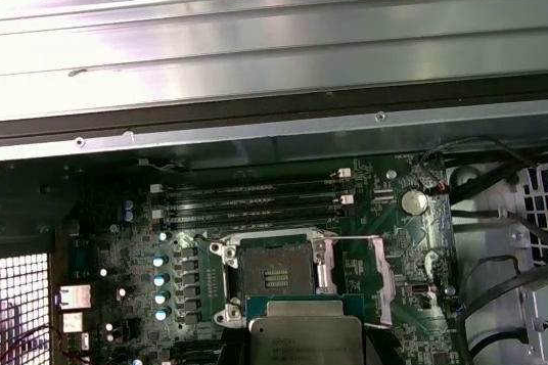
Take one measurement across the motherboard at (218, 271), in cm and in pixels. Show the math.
Actual size: about 30.3 cm
Edges: (68, 273), (455, 270)
Apparent size = sqrt((455 - 68)^2 + (273 - 270)^2) = 387 px
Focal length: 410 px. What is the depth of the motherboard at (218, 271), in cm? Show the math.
Depth = focal length * actual size / apparent size = 410 * 30.3 / 387 = 32.1 cm
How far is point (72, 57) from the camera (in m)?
0.373
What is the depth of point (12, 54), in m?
0.374
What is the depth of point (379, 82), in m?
0.356
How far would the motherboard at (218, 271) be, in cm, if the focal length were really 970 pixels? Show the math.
Depth = focal length * actual size / apparent size = 970 * 30.3 / 387 = 75.9 cm
